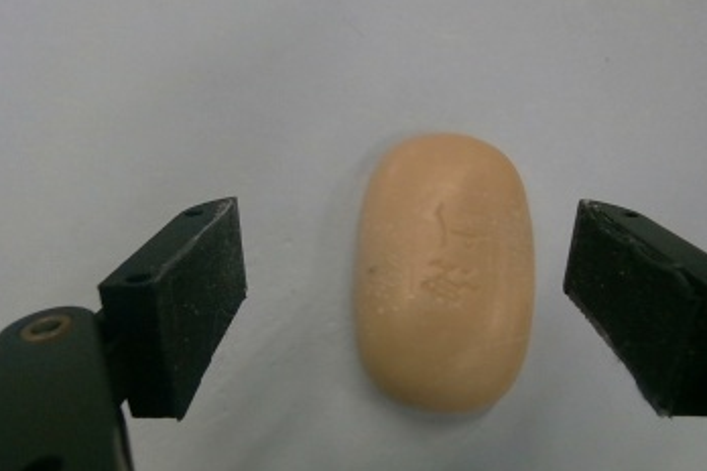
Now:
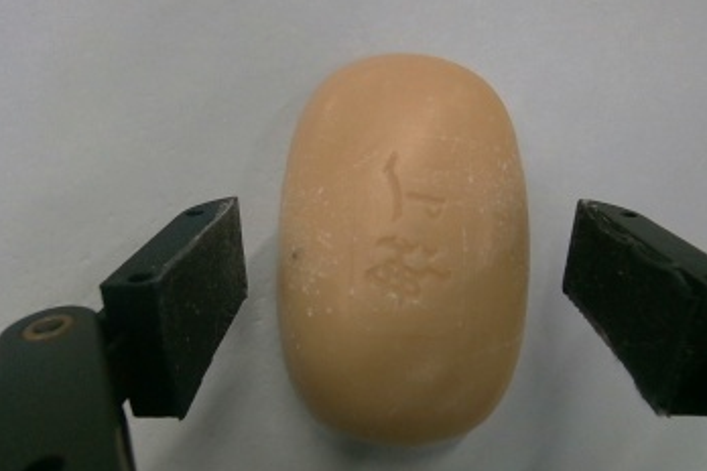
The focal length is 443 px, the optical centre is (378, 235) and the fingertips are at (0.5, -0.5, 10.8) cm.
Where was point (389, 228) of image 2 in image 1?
[438, 254]
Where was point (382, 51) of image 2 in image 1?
[428, 128]
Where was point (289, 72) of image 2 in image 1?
[358, 139]
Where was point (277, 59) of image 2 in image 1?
[349, 130]
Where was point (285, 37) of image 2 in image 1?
[355, 114]
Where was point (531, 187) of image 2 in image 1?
[536, 230]
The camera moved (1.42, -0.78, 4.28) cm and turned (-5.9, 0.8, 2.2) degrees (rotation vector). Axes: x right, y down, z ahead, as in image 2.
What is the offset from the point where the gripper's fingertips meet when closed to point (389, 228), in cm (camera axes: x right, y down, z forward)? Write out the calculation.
In image 1: (438, 254)
Lens distortion: small
Corrected for the turn = (438, 254) rotated by (5.9, -0.8, -2.2) degrees = (432, 206)
Parallax in x = 432 - 389 = 43 px
Pixels from centre = 432 - 378 = 54 px
Depth = (focal length · move right - pixels from centre · move ahead) / parallax = (443 · 1.42 - 54 · 4.28) / 43 = (629.06 - 231.12) / 43 = 397.94 / 43 = 9.3 cm
Right of the camera = (x - centre x) · depth / focal length = (389 - 378) · 9.3 / 443 = 0.2 cm
Down from the camera = (y - centre y) · depth / focal length = (228 - 235) · 9.3 / 443 = -0.1 cm
Offset = (right, down, depth) - fingertips = (0.2, -0.1, 9.3) - (0.5, -0.5, 10.8) = (-0.3, 0.4, -1.5) cm
Between the fingers? yes
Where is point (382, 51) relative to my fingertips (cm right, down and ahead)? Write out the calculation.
In image 1: (428, 128)
Lens distortion: small
Corrected for the turn = (428, 128) rotated by (5.9, -0.8, -2.2) degrees = (418, 77)
Parallax in x = 418 - 382 = 36 px
Pixels from centre = 418 - 378 = 40 px
Depth = (focal length · move right - pixels from centre · move ahead) / parallax = (443 · 1.42 - 40 · 4.28) / 36 = (629.06 - 171.2) / 36 = 457.86 / 36 = 12.7 cm
Right of the camera = (x - centre x) · depth / focal length = (382 - 378) · 12.7 / 443 = 0.1 cm
Down from the camera = (y - centre y) · depth / focal length = (51 - 235) · 12.7 / 443 = -5.3 cm
Offset = (right, down, depth) - fingertips = (0.1, -5.3, 12.7) - (0.5, -0.5, 10.8) = (-0.4, -4.8, 1.9) cm
Between the fingers? no
